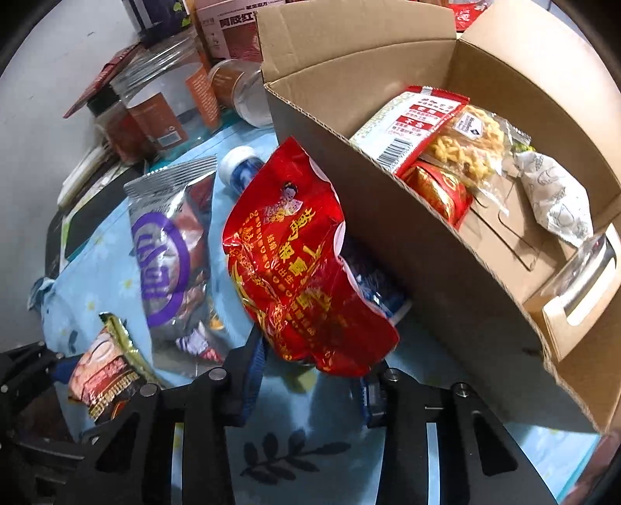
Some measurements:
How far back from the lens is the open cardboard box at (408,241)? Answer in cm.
It's roughly 7.5 cm from the lens.
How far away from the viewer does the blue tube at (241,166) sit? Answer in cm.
14.2 cm.
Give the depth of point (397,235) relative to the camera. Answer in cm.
7.9 cm.
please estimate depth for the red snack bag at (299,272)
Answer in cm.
Maybe 8.1 cm.
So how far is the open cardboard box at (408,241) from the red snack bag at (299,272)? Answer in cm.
Just about 3.9 cm.
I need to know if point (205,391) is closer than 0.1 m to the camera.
yes
